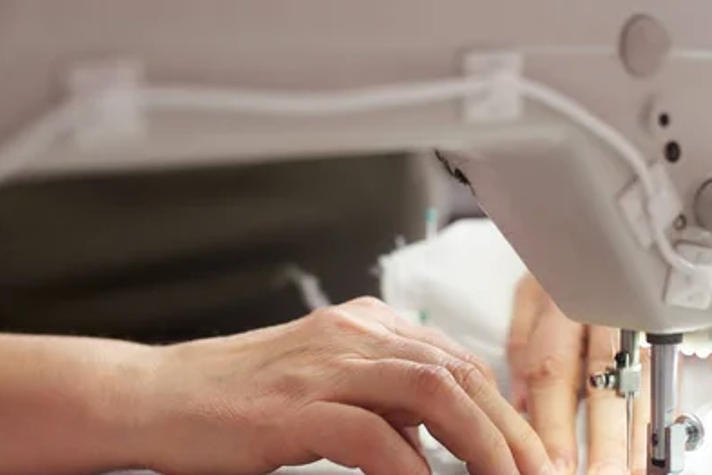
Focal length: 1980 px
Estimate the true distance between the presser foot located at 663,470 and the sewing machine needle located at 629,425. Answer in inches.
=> 1.5 in
